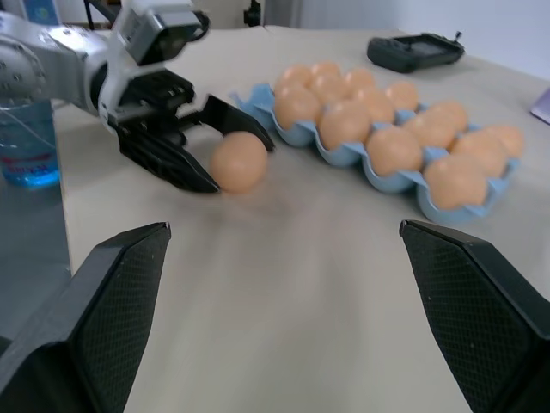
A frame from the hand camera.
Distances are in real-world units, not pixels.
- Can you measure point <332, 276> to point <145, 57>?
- 18.8 centimetres.
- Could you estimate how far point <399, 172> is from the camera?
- 24.7 centimetres.
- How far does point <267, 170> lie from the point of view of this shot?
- 28.9 centimetres.
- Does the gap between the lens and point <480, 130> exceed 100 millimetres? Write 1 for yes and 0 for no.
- 1
